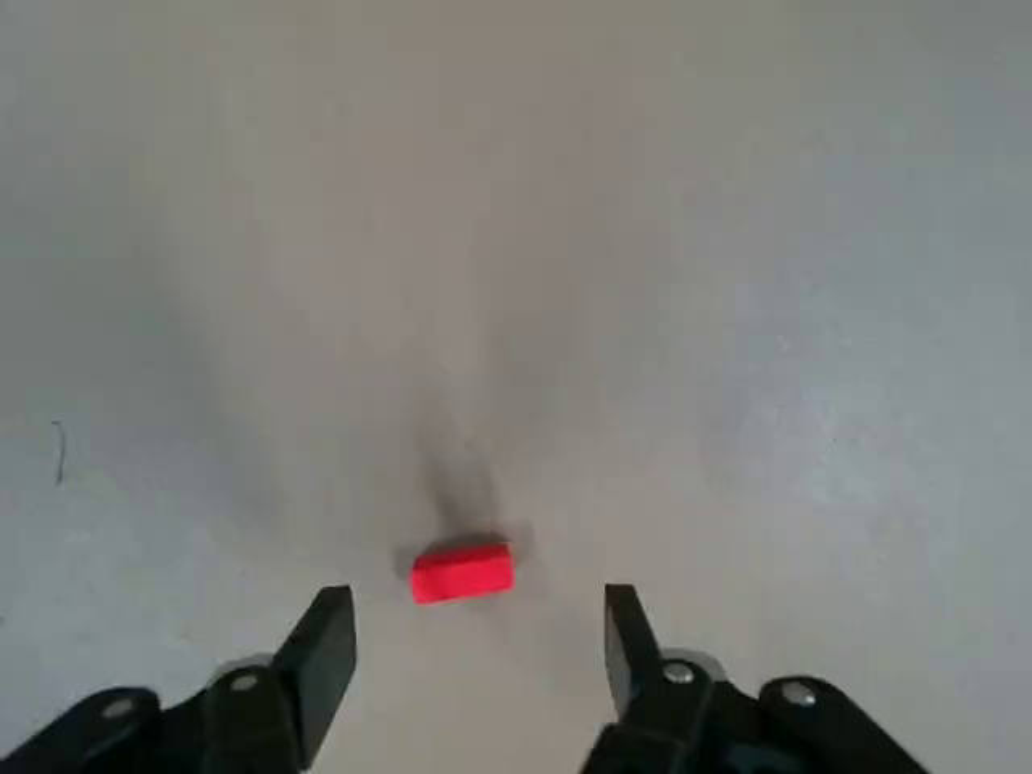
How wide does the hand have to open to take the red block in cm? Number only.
1.5
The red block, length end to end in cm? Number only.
3.2
